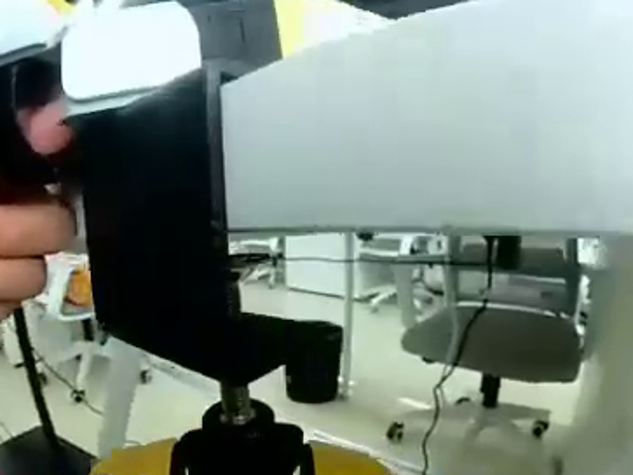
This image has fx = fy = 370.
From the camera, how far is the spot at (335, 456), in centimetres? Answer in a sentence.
The spot at (335, 456) appears at a camera distance of 8.7 cm.
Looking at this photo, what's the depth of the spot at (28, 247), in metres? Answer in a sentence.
The camera sees the spot at (28, 247) at a depth of 0.091 m.
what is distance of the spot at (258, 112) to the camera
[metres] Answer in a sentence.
The range from the camera to the spot at (258, 112) is 0.048 m.
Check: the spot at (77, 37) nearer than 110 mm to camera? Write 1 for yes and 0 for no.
1
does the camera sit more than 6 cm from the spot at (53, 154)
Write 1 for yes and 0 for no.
1
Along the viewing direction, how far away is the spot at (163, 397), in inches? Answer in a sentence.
The estimated depth of the spot at (163, 397) from the camera is 51.9 in.
